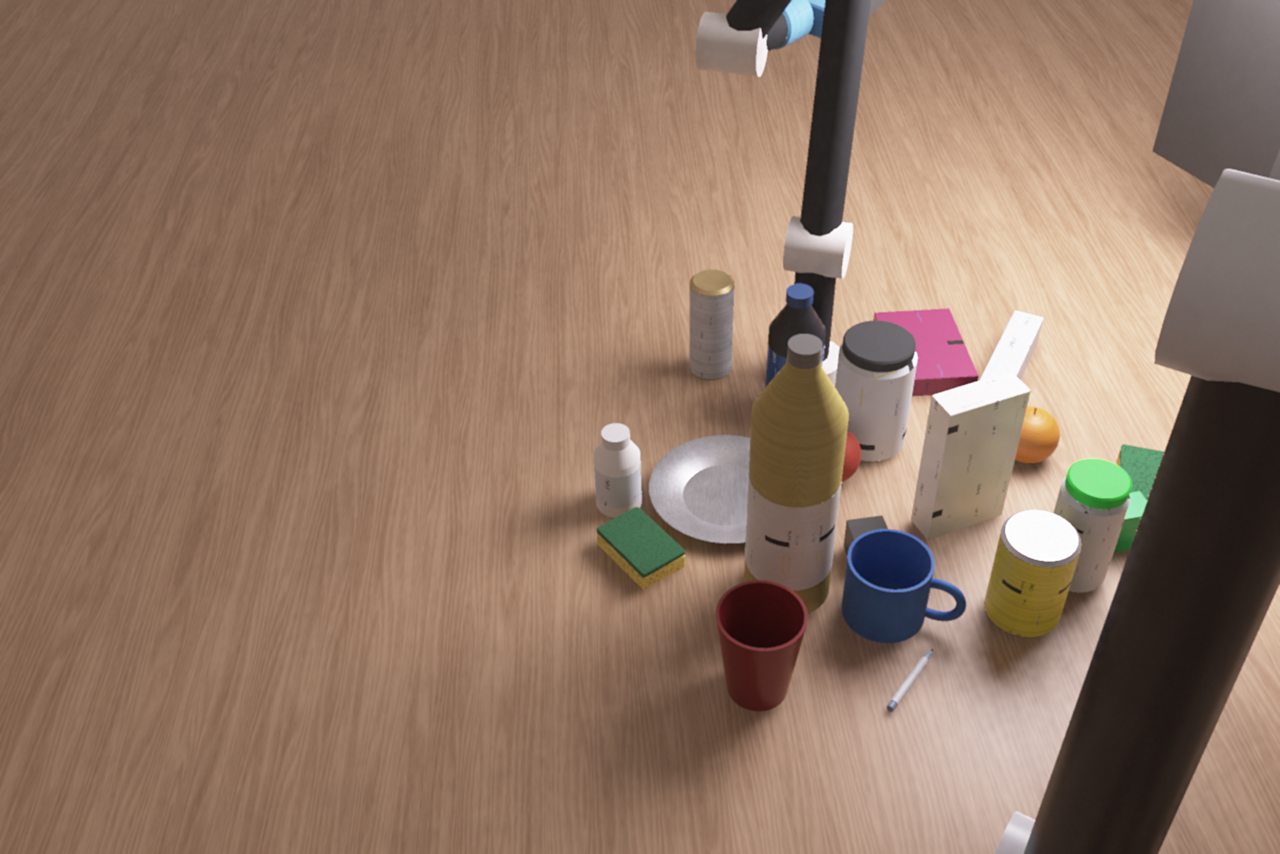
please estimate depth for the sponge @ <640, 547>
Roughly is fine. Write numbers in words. one hundred thirty centimetres
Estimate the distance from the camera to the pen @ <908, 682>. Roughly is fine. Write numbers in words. one hundred eighteen centimetres
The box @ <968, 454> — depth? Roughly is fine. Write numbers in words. one hundred twenty-six centimetres
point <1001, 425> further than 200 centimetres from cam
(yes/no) no
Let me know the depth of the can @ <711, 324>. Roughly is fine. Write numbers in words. one hundred forty-eight centimetres
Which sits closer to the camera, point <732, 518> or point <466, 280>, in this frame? point <732, 518>
